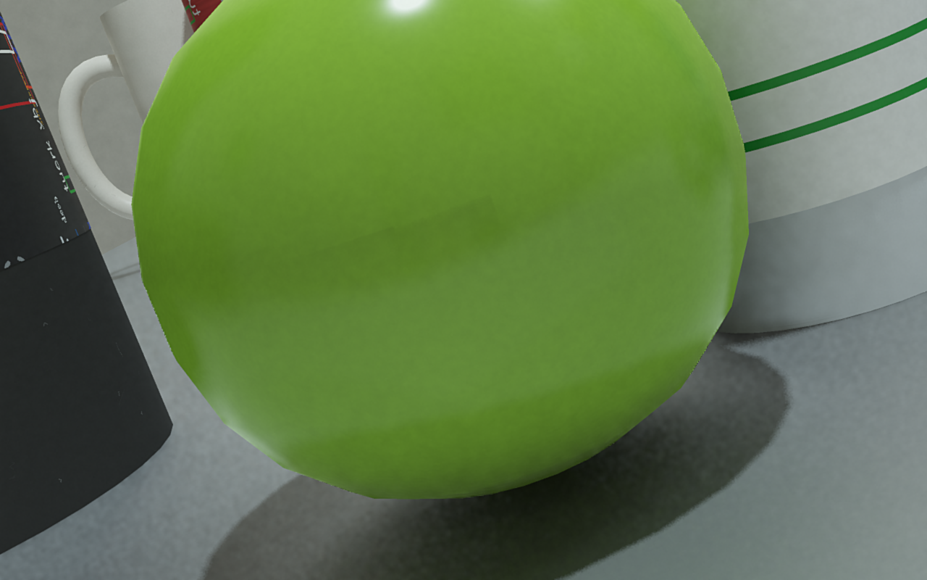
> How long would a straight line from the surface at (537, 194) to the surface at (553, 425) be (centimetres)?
2.4
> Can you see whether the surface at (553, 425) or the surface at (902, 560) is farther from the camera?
surface at (553, 425)
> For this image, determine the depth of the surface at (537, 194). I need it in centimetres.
11.0
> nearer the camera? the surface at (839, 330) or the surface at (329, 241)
surface at (329, 241)
